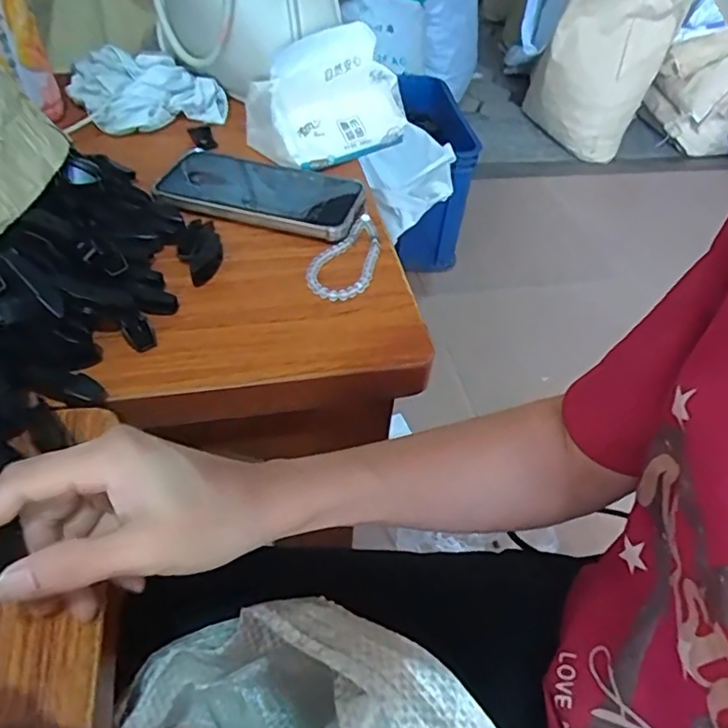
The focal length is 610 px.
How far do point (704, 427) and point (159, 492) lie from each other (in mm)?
217

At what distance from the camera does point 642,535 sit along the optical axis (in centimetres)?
32.4

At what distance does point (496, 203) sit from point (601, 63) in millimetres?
531

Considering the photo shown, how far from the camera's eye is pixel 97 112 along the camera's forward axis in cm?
57.9

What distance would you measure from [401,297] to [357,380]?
0.276 ft

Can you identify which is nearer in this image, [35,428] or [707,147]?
[35,428]

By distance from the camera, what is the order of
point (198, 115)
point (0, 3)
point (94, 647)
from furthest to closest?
1. point (198, 115)
2. point (0, 3)
3. point (94, 647)

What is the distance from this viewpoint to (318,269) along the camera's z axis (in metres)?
0.46

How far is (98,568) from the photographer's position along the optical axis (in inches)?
9.49

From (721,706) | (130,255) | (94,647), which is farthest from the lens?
(130,255)

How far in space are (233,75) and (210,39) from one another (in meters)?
0.10

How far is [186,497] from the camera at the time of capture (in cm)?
26.0

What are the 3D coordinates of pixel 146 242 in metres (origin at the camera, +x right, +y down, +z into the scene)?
(-0.164, -0.091, 0.457)

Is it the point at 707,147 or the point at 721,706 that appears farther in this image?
the point at 707,147

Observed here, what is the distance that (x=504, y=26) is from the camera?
2388 mm

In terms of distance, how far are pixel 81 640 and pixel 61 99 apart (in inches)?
20.22

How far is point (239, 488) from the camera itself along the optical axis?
273 millimetres

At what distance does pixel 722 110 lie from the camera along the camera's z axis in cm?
179.6

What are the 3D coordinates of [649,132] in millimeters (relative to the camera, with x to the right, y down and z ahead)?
(901, -733, 1924)

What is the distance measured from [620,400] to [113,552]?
243 mm

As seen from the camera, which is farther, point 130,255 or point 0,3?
point 0,3

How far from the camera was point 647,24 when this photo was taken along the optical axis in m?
1.65

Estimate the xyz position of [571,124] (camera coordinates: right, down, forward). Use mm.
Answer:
(616, -711, 1807)
